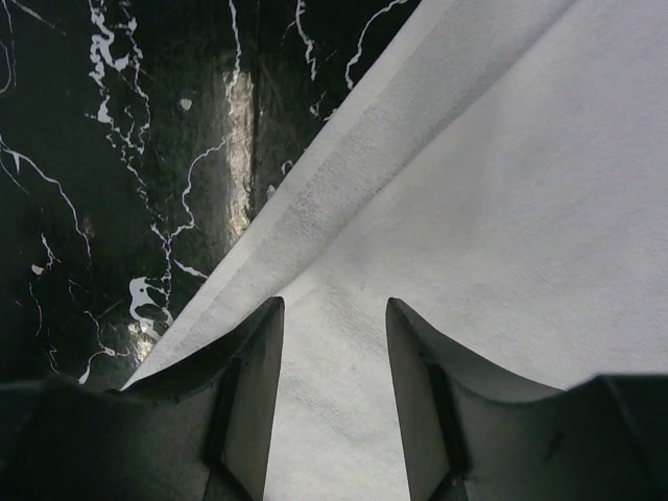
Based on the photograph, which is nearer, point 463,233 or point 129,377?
point 463,233

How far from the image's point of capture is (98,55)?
0.16 metres

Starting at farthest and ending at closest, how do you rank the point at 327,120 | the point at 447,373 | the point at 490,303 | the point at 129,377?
1. the point at 129,377
2. the point at 490,303
3. the point at 327,120
4. the point at 447,373

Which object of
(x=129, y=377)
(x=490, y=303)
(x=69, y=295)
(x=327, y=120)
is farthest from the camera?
(x=129, y=377)

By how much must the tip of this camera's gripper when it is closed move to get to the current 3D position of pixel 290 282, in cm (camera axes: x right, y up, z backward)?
(-2.0, 0.7, -3.9)

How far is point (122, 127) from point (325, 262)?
0.10 meters

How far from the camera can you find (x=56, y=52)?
0.521 ft

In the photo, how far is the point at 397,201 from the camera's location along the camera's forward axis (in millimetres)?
165

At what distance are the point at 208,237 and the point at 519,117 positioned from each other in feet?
0.45

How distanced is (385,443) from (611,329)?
12.6cm

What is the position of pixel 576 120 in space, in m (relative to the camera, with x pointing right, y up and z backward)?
(0.085, 0.048, -0.144)

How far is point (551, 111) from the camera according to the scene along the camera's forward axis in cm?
14.4

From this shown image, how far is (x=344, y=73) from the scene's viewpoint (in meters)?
0.15

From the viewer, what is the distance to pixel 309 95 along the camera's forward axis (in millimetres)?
154

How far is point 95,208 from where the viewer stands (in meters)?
0.19

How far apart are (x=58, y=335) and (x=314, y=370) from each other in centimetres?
14.8

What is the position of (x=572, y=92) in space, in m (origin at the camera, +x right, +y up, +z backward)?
(0.081, 0.056, -0.140)

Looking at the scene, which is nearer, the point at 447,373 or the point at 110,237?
the point at 447,373

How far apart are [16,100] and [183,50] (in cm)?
8.0

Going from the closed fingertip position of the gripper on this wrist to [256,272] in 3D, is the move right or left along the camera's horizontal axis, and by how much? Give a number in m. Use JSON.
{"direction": "left", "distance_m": 0.036}

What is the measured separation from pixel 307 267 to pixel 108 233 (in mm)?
98

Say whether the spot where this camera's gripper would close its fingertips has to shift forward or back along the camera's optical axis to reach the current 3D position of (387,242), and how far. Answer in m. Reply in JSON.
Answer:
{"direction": "forward", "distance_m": 0.024}

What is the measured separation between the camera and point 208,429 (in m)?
0.07

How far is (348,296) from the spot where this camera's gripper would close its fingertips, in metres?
0.04

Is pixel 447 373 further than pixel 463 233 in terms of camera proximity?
No

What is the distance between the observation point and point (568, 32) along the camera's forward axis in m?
0.13

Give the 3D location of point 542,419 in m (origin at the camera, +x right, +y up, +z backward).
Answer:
(0.022, -0.018, -0.044)
